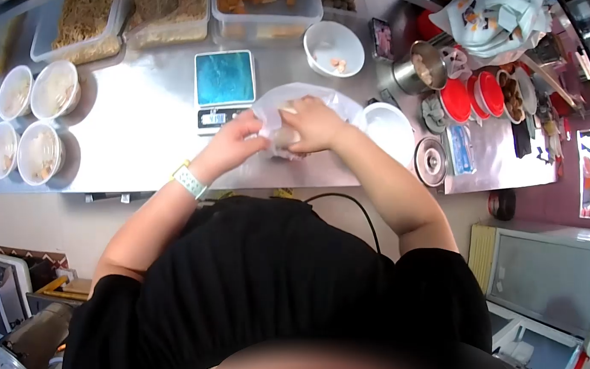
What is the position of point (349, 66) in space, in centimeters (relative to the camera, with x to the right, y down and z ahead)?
(15.9, -32.5, 67.2)

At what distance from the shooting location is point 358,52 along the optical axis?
0.645 m

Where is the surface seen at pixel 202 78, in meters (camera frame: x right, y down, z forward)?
(-0.212, -0.252, 0.554)

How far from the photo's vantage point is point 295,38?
0.639 metres

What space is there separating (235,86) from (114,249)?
0.443 meters

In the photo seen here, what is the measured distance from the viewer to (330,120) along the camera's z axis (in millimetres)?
464

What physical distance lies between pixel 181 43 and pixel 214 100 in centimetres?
19.5

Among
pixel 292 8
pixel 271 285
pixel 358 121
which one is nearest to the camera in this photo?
pixel 271 285

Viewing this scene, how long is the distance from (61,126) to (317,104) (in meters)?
0.674

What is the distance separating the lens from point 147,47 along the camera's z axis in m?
0.534

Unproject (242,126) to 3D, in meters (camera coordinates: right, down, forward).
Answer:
(-0.080, -0.090, 0.392)

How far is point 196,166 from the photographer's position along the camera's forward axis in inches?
14.53

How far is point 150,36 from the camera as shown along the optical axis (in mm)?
508

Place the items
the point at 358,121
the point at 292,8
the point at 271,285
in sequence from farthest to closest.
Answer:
the point at 292,8 > the point at 358,121 > the point at 271,285

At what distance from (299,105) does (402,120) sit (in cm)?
32.1

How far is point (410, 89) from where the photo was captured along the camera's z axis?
77.8 cm

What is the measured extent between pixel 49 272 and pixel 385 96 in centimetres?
192.0

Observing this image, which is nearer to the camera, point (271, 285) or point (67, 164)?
point (271, 285)

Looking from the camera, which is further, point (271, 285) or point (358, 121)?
point (358, 121)

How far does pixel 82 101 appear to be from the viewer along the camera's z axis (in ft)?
1.681

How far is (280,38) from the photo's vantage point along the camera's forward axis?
632 millimetres

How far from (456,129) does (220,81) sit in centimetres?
76.6
